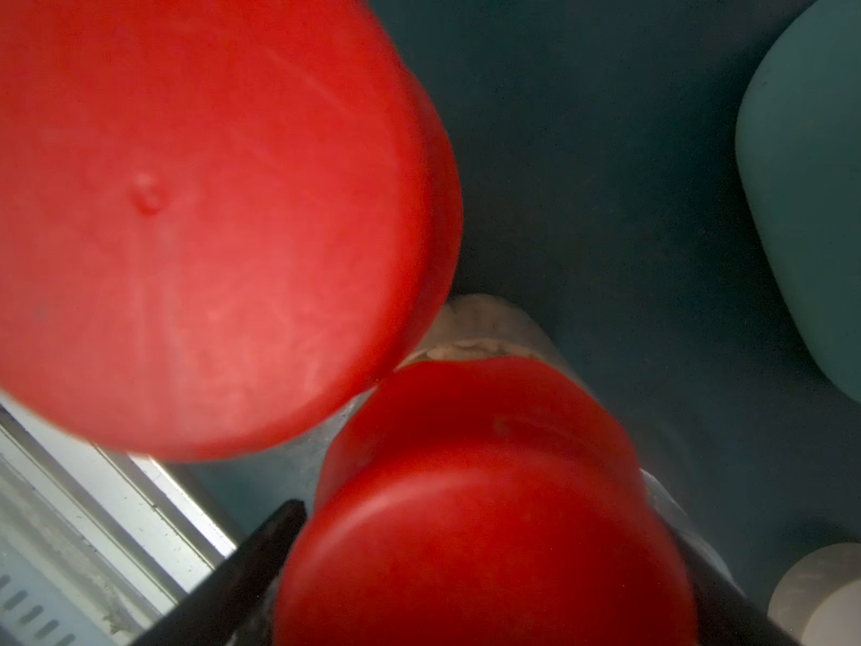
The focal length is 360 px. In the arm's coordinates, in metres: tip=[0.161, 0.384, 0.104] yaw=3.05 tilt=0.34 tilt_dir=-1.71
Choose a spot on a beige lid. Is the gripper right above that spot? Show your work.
Beige lid: at (856, 599)
Going straight down, the gripper lands at: (456, 397)
Error right in the picture ≈ 0.214 m
Error up in the picture ≈ -0.103 m
Picture right, in the arm's axes = (cos(yaw), sin(yaw)) = (cos(3.05), sin(3.05)) = (-0.996, 0.091)
Picture up, in the arm's axes = (-sin(yaw), cos(yaw)) = (-0.091, -0.996)
Move = error right * picture right + error up * picture up = 0.214 * (-0.996, 0.091) + (-0.103) * (-0.091, -0.996) = (-0.204, 0.122) m
Goal = tip + move = (0.161, 0.384) + (-0.204, 0.122) = (-0.043, 0.506) m
Length of the move = sqrt((-0.204)^2 + 0.122^2) = 0.238 m
Lined up (within 0.02 m)? 0.238 >= 0.02, so no
